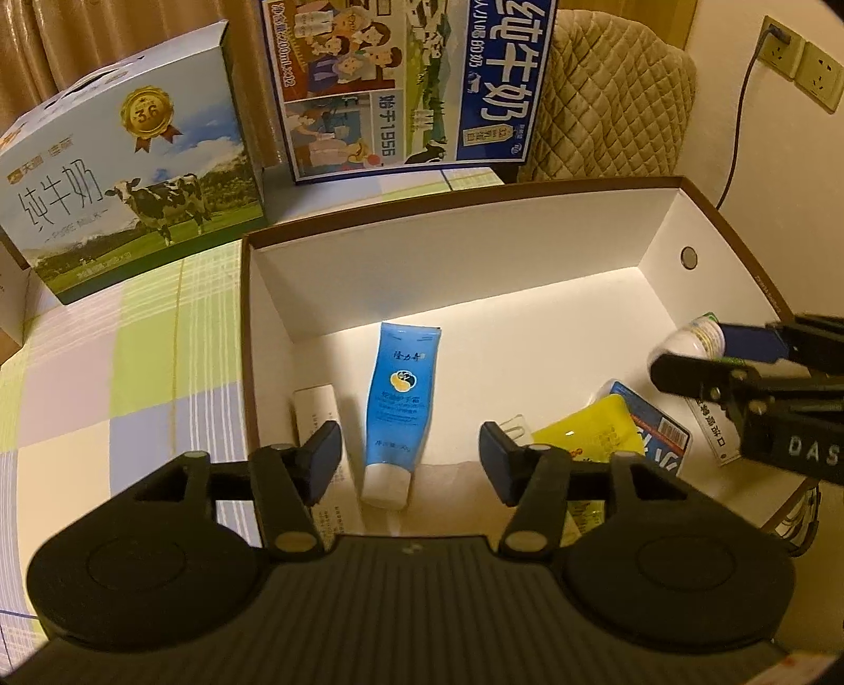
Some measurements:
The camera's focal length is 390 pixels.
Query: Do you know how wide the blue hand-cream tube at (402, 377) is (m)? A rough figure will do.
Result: 0.04 metres
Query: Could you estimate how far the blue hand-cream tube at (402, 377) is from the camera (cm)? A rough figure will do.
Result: 28 centimetres
